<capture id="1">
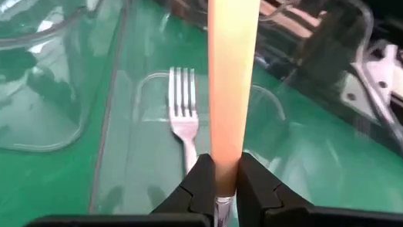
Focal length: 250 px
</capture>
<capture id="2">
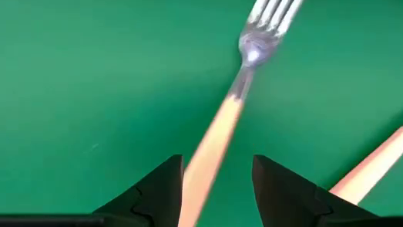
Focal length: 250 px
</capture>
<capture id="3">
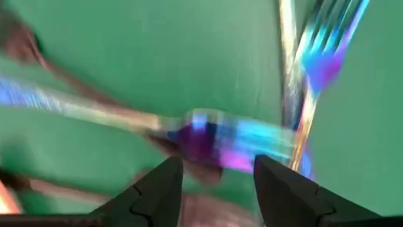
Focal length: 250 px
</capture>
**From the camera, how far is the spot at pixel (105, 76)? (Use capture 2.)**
~17.6 centimeters

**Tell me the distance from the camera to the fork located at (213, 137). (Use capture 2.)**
~17.7 centimeters

